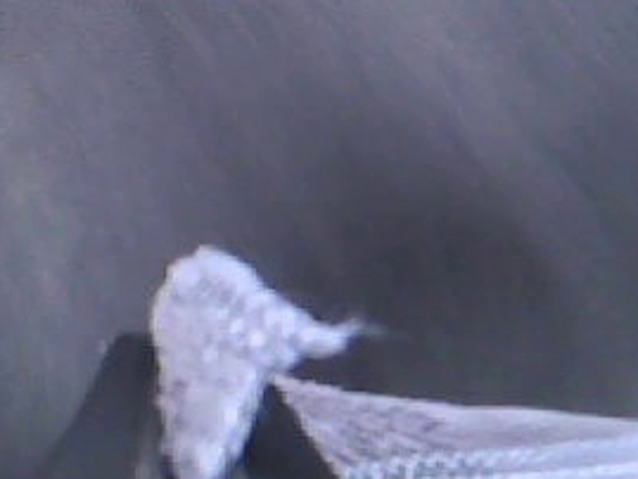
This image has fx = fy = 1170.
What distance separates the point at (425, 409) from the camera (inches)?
17.9
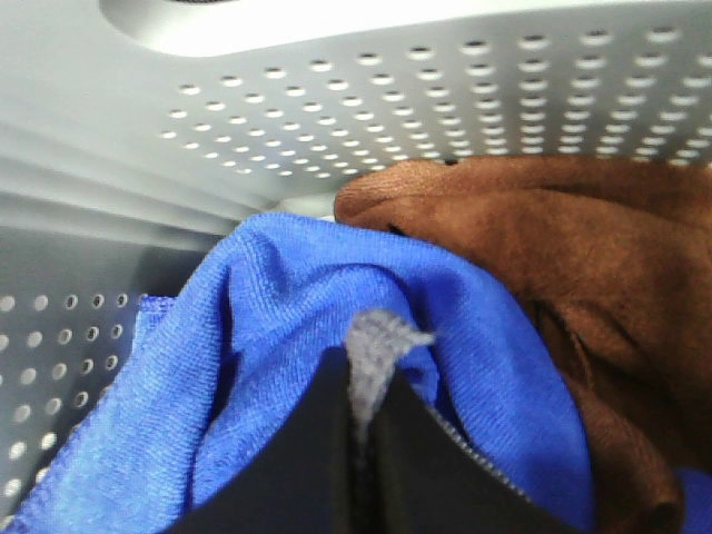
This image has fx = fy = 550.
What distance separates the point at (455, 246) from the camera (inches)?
6.6
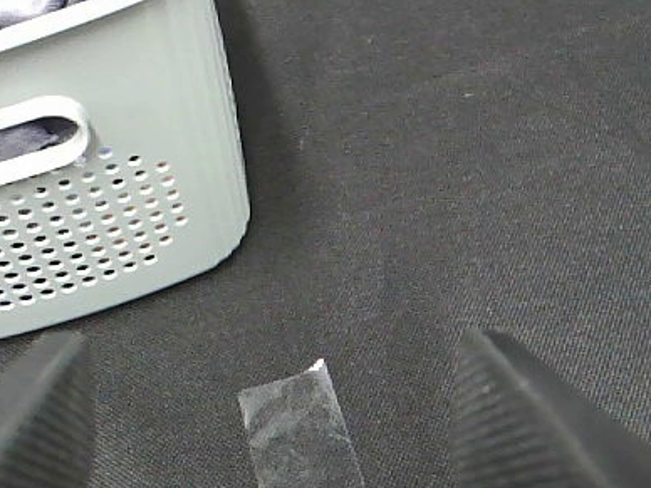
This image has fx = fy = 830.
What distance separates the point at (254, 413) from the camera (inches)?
15.6
